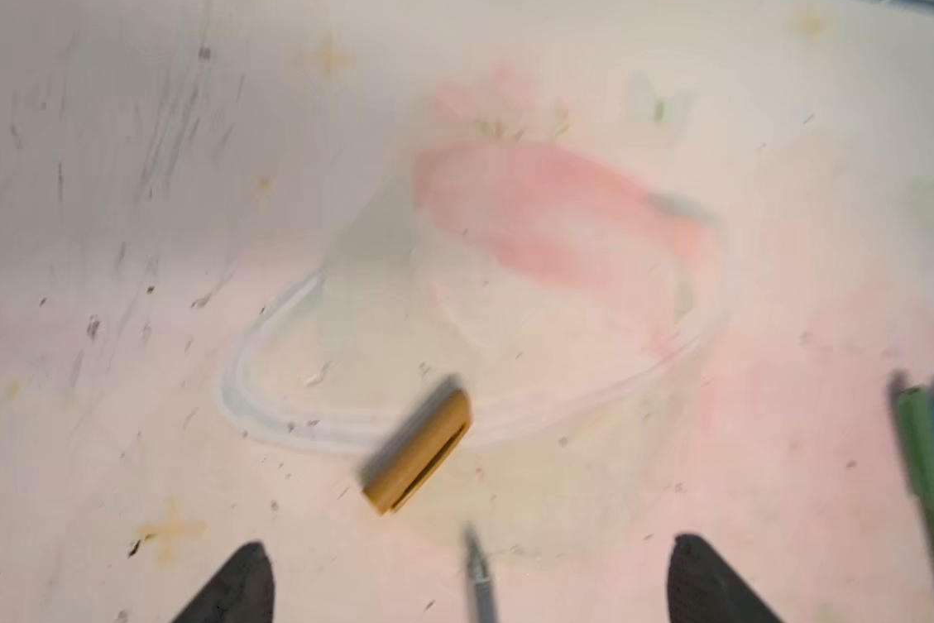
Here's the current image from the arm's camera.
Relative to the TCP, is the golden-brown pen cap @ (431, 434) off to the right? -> No.
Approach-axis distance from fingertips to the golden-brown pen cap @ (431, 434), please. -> It's 4.8 in.
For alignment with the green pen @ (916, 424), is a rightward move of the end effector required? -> Yes.
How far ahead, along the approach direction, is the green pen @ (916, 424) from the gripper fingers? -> The green pen @ (916, 424): 6.4 in.
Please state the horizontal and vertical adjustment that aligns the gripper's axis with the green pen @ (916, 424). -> Shift 9.6 in right and 5.4 in down.
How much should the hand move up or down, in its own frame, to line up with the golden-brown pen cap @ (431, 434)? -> It's 3.9 in down.
